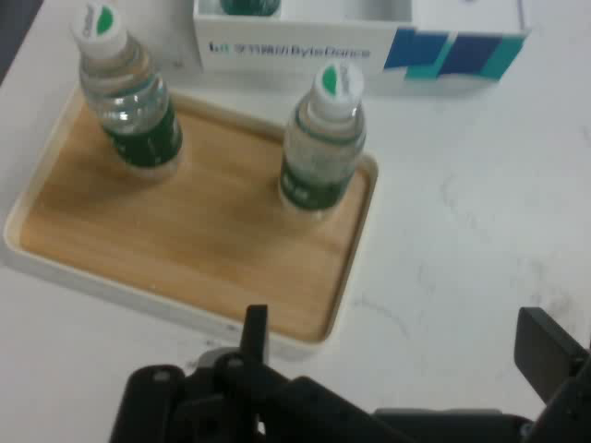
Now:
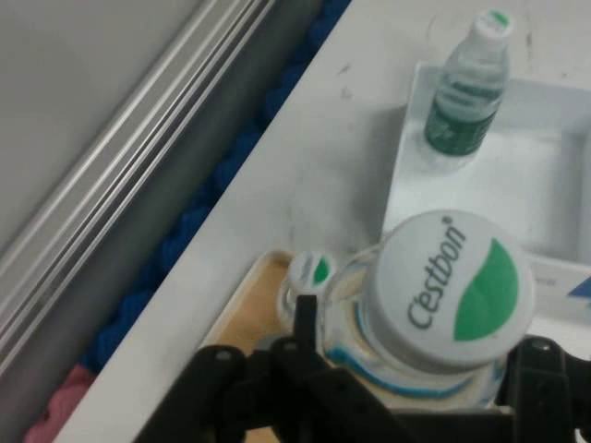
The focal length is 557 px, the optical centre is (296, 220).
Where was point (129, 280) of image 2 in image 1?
out of view
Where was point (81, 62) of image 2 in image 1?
out of view
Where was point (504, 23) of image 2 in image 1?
out of view
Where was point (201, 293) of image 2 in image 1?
[19, 137]
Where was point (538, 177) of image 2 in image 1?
out of view
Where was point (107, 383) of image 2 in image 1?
out of view
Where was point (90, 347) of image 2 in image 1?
out of view
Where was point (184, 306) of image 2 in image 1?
[2, 153]
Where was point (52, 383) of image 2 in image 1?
out of view
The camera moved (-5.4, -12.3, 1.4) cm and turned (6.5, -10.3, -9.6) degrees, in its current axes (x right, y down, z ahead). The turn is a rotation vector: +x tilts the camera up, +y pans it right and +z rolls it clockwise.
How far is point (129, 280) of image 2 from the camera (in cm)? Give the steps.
Match in image 1: out of view, so can't triangulate
Estimated depth: about 80.1 cm
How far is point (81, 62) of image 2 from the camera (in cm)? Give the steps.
Match in image 1: out of view, so can't triangulate
Estimated depth: about 63.6 cm
